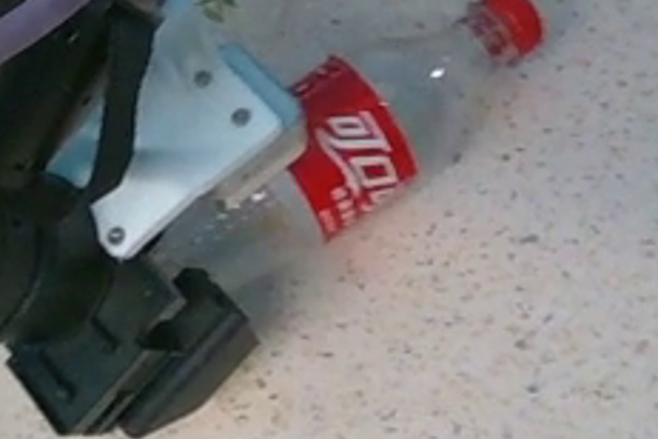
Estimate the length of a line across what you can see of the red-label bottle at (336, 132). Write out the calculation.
Physical size: about 5.6 cm
Edges: (305, 75), (374, 203)
Size in pixels = sqrt((374 - 305)^2 + (203 - 75)^2) = 145 px
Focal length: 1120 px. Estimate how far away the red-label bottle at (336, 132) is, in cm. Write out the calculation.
Distance from the camera = focal length * physical size / size in pixels = 1120 * 5.6 / 145 = 43.3 cm
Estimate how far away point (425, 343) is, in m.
0.430
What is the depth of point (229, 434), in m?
0.425
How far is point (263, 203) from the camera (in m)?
0.446
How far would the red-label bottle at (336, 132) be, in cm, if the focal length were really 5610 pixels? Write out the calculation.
Distance from the camera = focal length * physical size / size in pixels = 5610 * 5.6 / 145 = 216.7 cm
